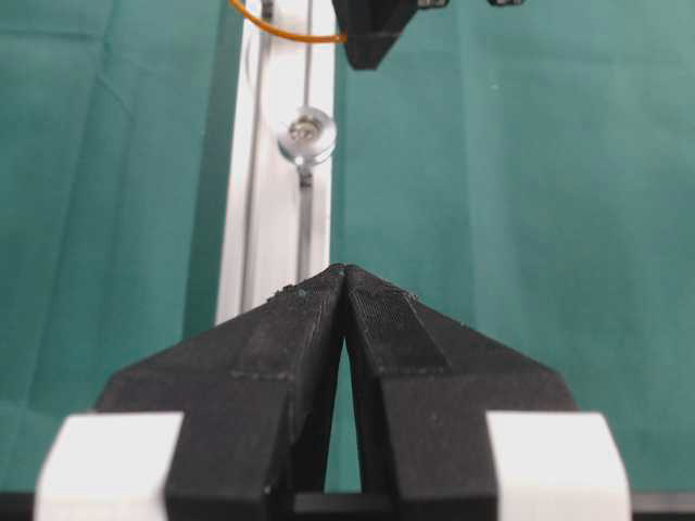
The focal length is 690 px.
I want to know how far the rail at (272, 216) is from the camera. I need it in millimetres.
330
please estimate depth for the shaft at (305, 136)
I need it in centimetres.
32.4
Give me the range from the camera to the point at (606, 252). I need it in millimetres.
341
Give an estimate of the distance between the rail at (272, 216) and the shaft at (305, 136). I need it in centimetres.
4.1
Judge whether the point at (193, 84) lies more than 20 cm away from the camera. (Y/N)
Y
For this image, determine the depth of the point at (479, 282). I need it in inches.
12.9
